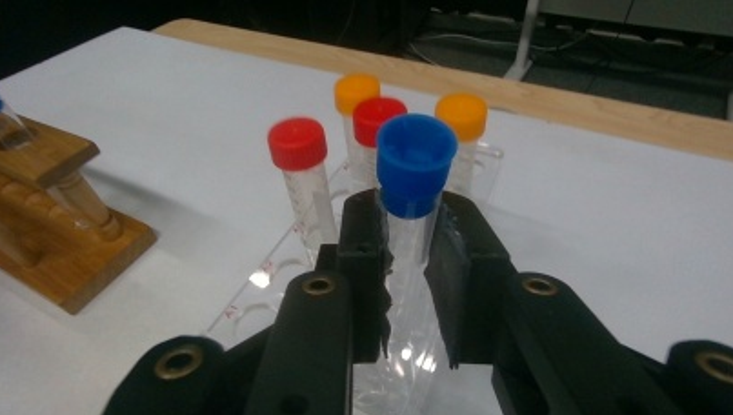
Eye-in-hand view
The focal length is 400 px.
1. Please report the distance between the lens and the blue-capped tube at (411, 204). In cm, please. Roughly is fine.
7 centimeters
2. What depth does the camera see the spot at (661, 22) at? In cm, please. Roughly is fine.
131 centimeters
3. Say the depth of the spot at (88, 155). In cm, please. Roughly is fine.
22 centimeters
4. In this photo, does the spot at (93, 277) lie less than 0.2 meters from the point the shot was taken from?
Nope
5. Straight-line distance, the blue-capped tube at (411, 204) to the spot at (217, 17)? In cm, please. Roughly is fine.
169 centimeters
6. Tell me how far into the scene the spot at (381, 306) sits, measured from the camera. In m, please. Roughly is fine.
0.08 meters
